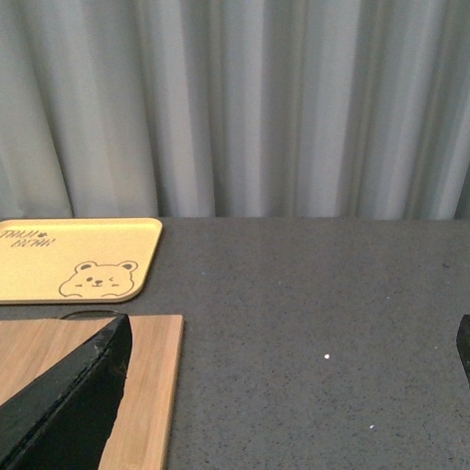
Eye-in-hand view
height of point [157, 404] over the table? approx. 1.9 centimetres
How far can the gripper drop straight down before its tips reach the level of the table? approx. 27.9 centimetres
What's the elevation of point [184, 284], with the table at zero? approx. 0.0 centimetres
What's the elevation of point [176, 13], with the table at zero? approx. 34.6 centimetres
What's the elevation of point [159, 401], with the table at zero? approx. 1.9 centimetres
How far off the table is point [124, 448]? approx. 2.0 centimetres
